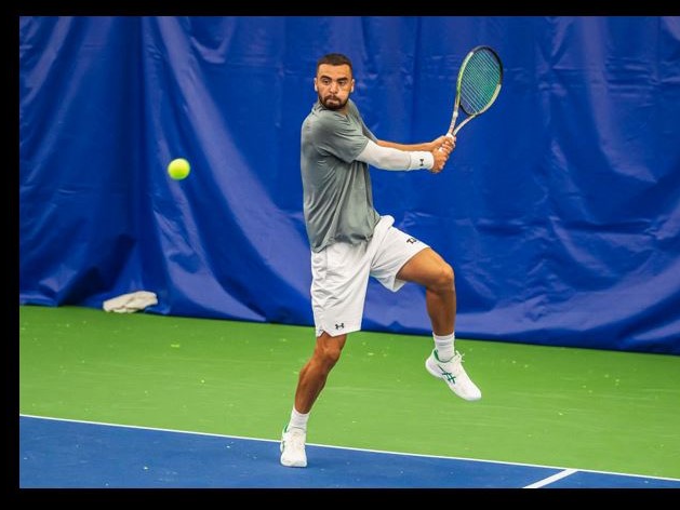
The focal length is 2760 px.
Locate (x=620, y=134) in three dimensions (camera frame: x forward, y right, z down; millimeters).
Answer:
(20071, 2039, -878)

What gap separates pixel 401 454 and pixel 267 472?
109 centimetres

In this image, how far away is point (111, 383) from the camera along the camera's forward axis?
17.3 metres

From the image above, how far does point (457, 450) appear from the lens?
13892 millimetres

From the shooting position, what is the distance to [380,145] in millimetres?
13139

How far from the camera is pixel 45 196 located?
926 inches

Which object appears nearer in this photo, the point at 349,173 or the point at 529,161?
the point at 349,173

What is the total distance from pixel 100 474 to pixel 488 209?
340 inches

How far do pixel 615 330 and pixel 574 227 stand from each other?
82cm

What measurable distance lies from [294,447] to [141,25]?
403 inches

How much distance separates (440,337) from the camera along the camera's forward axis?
13495mm

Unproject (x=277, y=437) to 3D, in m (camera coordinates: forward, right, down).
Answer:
(14.52, -0.33, 0.96)

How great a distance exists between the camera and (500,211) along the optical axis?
20815mm

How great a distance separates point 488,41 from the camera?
2064 centimetres

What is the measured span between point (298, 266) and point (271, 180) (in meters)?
0.73

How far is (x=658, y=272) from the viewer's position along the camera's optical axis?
65.6ft

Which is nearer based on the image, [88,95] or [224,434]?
[224,434]

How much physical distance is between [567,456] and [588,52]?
22.5 ft

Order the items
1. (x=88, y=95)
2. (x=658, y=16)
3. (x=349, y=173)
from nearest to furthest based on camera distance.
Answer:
(x=349, y=173)
(x=658, y=16)
(x=88, y=95)

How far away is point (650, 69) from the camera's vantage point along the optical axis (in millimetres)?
19834

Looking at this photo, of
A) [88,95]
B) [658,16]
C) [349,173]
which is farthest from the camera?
[88,95]

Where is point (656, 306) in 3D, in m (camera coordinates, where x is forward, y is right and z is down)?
(20.02, 2.30, 0.37)

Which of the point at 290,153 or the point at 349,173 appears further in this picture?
the point at 290,153
